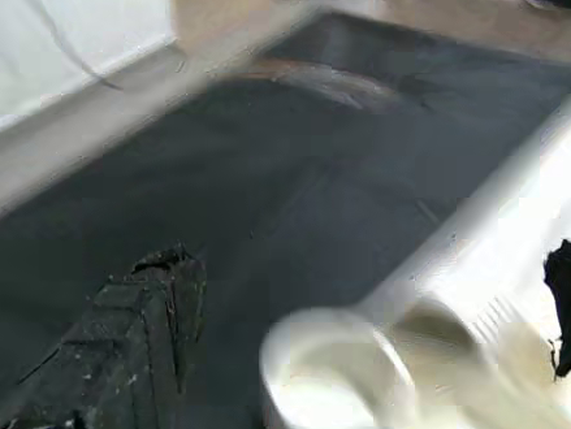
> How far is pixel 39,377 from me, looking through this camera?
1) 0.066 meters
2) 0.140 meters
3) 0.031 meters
1
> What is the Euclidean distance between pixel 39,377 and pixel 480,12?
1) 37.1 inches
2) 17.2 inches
1
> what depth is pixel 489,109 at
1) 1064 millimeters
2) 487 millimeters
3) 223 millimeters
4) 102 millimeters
2
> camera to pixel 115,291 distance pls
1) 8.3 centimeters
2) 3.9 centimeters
1
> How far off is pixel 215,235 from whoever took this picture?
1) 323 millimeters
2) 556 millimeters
1
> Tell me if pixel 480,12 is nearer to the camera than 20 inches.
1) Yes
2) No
2
